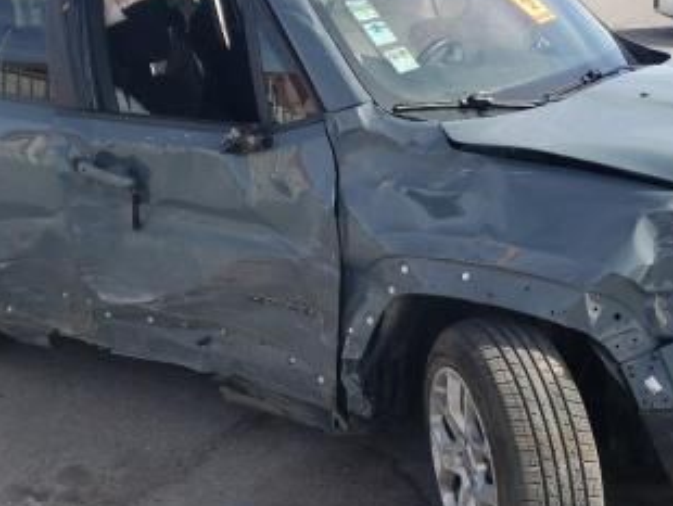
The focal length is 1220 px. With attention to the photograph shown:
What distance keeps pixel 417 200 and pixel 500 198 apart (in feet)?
0.87

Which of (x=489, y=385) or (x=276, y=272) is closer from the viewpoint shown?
(x=489, y=385)

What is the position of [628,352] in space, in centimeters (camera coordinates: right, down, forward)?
(71, 24, 295)

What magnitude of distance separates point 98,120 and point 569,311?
197 cm

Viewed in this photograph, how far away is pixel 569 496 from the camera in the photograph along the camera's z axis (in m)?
3.04

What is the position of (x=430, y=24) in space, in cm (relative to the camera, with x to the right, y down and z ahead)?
(30, -73, 392)

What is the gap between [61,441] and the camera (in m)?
4.62

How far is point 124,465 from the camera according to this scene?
14.3ft

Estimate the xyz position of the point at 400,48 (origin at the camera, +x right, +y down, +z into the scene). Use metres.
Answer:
(0.20, -0.63, 3.77)

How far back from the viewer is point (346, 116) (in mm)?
3541

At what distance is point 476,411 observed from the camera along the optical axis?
3223mm

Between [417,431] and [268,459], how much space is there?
550mm

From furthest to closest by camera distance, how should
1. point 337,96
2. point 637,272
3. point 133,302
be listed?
point 133,302, point 337,96, point 637,272

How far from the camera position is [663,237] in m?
2.92

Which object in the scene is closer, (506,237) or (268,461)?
(506,237)

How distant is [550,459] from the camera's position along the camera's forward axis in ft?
9.94

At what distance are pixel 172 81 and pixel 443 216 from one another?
130 centimetres

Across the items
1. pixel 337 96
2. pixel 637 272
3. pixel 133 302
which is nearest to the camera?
pixel 637 272

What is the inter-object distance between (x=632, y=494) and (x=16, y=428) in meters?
2.48

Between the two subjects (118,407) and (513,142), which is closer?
(513,142)

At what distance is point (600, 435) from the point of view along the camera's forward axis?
3395 mm

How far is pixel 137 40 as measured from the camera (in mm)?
4278

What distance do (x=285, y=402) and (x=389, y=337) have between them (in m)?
0.55
